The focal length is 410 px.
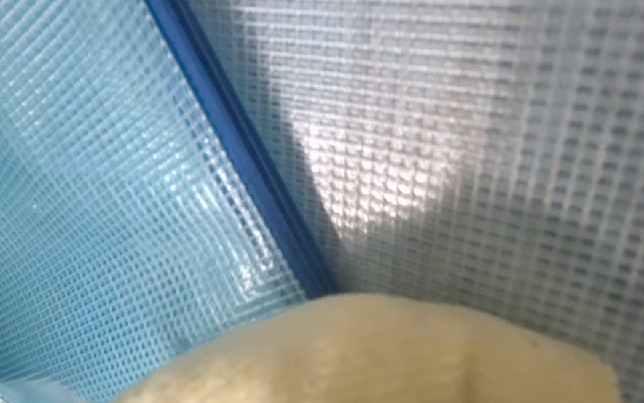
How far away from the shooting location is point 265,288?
111mm

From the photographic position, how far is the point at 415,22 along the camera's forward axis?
0.079 m

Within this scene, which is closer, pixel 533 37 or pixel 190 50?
pixel 533 37

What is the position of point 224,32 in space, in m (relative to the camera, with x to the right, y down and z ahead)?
(-0.022, -0.036, 0.100)

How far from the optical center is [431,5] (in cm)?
7.7

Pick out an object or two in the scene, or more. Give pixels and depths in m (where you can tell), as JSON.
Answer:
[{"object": "clear mesh pouch", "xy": [613, 114]}, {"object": "bag", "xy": [40, 146], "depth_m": 0.136}]

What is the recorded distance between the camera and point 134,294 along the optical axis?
13.3 cm

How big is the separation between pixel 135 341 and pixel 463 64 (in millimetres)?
126

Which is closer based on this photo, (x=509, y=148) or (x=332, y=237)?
(x=509, y=148)

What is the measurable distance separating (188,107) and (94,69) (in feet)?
0.099

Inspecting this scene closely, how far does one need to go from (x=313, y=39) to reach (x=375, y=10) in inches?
0.58

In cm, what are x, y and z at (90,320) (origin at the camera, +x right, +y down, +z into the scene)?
(-7.9, 3.9, 15.1)

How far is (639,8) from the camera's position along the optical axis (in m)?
0.062

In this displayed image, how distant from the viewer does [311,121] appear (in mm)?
96

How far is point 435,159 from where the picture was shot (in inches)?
3.30

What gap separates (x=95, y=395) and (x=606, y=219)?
18.1 cm

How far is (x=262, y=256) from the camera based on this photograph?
10.9 centimetres

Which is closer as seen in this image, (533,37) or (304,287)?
(533,37)
